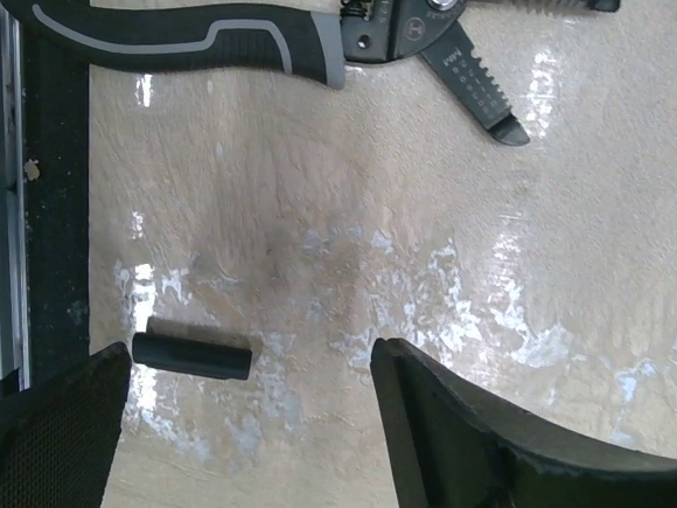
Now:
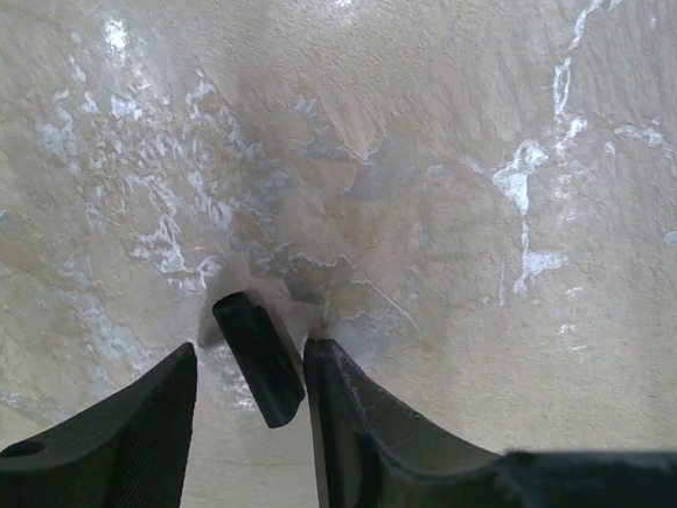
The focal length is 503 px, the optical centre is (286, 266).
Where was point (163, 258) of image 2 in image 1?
[355, 355]
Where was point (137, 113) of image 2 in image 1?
[389, 249]
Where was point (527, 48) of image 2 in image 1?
[671, 302]
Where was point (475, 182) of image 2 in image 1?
[603, 374]
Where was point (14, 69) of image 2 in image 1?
[309, 185]
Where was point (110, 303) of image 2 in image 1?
[293, 374]
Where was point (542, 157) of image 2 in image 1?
[652, 372]
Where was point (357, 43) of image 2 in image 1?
[567, 261]
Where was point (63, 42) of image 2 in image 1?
[358, 182]
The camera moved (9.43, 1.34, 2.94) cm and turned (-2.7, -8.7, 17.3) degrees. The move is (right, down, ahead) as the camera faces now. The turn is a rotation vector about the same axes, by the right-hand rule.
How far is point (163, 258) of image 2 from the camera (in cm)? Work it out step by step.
Same point in image 1: (355, 355)
Lens distortion: small
Corrected for the turn = (355, 355) rotated by (2.7, 8.7, -17.3) degrees = (454, 297)
Shift in x = 454 - 163 = 291 px
Pixels from centre = 454 - 286 = 168 px
Depth = (focal length · move right - pixels from centre · move ahead) / shift = (503 · 9.43 - 168 · 2.94) / 291 = (4743.29 - 493.92) / 291 = 4249.37 / 291 = 14.6 cm
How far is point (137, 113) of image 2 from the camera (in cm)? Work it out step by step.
Same point in image 1: (389, 249)
Lens distortion: small
Corrected for the turn = (389, 249) rotated by (2.7, 8.7, -17.3) degrees = (457, 181)
Shift in x = 457 - 137 = 320 px
Pixels from centre = 457 - 286 = 171 px
Depth = (focal length · move right - pixels from centre · move ahead) / shift = (503 · 9.43 - 171 · 2.94) / 320 = (4743.29 - 502.74) / 320 = 4240.55 / 320 = 13.3 cm
